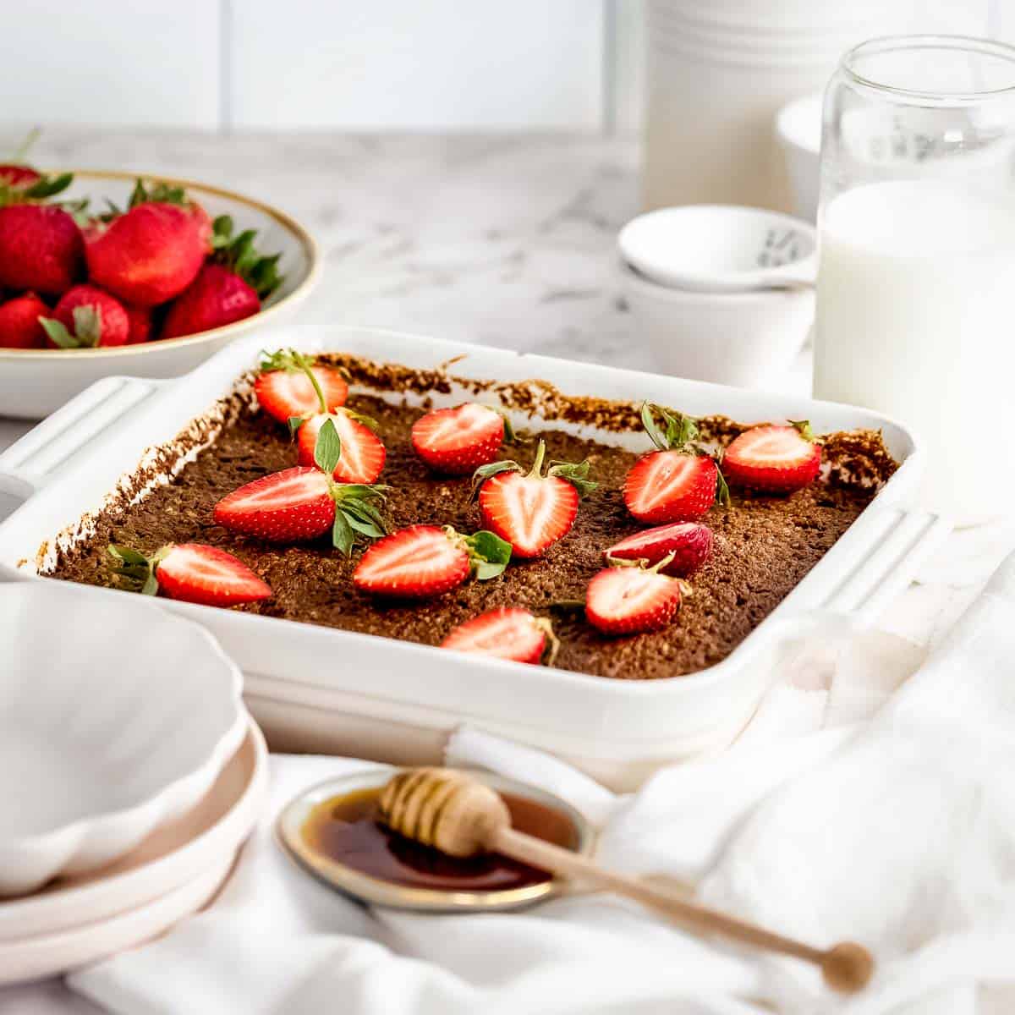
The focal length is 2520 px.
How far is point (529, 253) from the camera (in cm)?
123.3
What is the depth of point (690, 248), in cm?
107.7
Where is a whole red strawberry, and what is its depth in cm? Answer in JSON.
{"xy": [148, 245], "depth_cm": 100.8}
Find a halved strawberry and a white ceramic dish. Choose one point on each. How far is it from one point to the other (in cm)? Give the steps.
Halved strawberry: pixel (305, 503), depth: about 86.0 cm
White ceramic dish: pixel (403, 893), depth: about 71.7 cm
Difference in the image plane: about 11.8 cm
Depth difference = 86.0 - 71.7 = 14.3 cm
Distance = sqrt(difference in the image plane^2 + depth difference^2) = sqrt(11.8^2 + 14.3^2) = 18.5 cm
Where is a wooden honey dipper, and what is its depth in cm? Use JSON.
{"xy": [488, 829], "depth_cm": 72.3}
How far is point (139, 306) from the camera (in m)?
1.03
